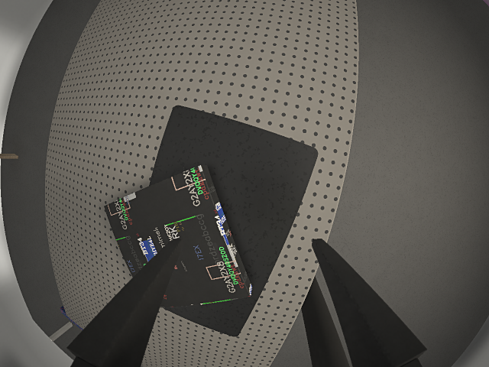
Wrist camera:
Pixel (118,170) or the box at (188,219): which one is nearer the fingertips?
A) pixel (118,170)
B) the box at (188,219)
B
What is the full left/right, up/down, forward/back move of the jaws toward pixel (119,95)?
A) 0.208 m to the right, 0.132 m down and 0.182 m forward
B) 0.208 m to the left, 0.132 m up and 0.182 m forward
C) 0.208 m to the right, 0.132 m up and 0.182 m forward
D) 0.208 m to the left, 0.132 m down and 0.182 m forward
B
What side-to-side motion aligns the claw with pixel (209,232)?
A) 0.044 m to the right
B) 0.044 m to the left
B
